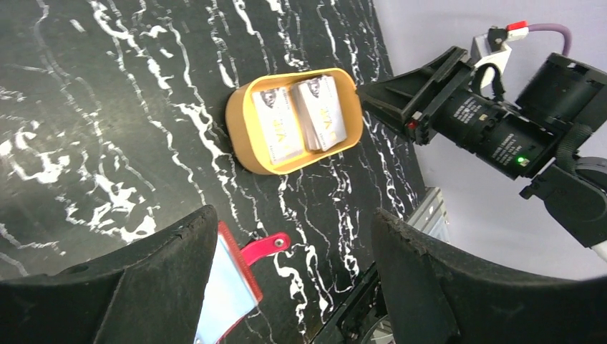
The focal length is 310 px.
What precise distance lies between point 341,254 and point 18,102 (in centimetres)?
38.6

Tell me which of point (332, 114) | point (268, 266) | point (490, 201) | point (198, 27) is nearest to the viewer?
point (198, 27)

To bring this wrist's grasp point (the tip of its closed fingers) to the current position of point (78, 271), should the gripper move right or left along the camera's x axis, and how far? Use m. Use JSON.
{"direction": "left", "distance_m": 0.049}

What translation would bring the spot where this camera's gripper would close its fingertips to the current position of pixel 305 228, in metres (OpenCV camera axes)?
(0.012, 0.052, 0.252)

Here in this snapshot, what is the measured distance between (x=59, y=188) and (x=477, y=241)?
2.392 feet

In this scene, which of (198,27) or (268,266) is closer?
(198,27)

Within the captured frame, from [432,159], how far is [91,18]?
0.60m

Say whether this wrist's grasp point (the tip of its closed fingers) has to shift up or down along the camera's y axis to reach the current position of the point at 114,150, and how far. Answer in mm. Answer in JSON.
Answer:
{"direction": "up", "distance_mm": 38}

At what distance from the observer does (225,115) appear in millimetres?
328

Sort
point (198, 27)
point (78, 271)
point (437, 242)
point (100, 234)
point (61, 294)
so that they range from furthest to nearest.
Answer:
point (198, 27)
point (100, 234)
point (437, 242)
point (78, 271)
point (61, 294)

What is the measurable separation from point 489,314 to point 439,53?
577 mm

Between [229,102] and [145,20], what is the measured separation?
0.10 metres

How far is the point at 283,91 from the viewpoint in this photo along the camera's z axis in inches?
14.87

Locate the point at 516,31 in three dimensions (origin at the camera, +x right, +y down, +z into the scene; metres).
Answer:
(0.251, -0.165, 0.351)

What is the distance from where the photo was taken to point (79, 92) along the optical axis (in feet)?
0.79

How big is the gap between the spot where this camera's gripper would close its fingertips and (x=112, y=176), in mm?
185

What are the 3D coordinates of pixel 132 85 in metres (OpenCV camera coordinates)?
(-0.144, -0.078, 0.267)

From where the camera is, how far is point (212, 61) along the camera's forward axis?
32.1 cm

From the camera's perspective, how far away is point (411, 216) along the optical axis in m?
0.60

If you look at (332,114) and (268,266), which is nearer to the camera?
(268,266)

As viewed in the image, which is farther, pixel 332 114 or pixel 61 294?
pixel 332 114

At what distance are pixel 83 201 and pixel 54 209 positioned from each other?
1.9 centimetres

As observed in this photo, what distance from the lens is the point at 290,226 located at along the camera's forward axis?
38.5cm

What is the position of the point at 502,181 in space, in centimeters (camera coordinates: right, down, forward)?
(38.2, 1.2, 57.2)

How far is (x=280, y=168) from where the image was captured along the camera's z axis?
13.81 inches

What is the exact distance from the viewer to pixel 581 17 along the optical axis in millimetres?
407

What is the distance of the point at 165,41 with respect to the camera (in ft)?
0.95
